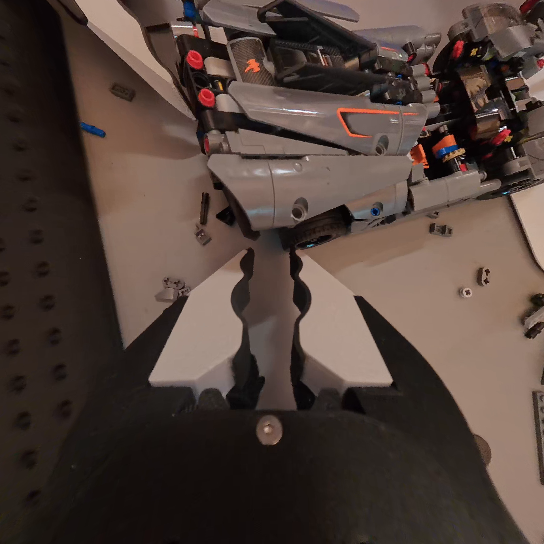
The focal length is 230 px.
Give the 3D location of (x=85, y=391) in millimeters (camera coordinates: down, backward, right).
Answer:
(73, -139, -113)

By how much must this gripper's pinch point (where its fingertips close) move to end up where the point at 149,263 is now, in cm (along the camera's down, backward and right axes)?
(0.8, -1.7, -9.2)

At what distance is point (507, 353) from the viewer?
6.98 inches

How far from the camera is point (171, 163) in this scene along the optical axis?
180 mm

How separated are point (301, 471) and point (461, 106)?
0.223 m

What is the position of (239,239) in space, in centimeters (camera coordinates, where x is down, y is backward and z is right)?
(-2.5, -17.6, -2.5)

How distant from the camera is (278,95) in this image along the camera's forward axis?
0.292ft

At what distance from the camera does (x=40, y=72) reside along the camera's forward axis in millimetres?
164

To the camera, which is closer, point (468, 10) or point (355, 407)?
point (355, 407)

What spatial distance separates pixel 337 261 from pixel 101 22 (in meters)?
0.197

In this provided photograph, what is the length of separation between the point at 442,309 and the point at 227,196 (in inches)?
7.14

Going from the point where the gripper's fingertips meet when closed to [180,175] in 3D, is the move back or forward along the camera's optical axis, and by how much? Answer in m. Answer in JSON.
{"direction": "forward", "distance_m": 0.027}

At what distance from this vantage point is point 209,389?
64 mm

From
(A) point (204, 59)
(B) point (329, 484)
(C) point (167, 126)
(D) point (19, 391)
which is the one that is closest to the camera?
(B) point (329, 484)

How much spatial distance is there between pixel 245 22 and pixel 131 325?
180 millimetres

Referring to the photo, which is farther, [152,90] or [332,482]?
[152,90]

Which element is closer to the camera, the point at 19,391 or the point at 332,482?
the point at 332,482

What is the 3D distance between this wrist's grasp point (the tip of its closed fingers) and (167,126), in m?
0.136

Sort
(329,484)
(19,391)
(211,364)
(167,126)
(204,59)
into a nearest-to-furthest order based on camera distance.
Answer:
(329,484) → (211,364) → (204,59) → (19,391) → (167,126)

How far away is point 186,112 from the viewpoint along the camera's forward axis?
15.7 cm

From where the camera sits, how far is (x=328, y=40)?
0.324ft

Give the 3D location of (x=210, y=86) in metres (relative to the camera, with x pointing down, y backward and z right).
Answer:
(-0.075, -0.092, -0.025)

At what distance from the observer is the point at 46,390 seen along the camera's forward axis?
0.136 meters

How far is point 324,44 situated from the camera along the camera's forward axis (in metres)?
0.100

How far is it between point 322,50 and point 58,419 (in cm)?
23.8

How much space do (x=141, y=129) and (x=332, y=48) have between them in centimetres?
15.4

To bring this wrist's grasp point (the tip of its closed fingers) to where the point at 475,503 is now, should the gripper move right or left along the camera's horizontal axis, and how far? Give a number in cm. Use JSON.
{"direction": "right", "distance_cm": 3.8}
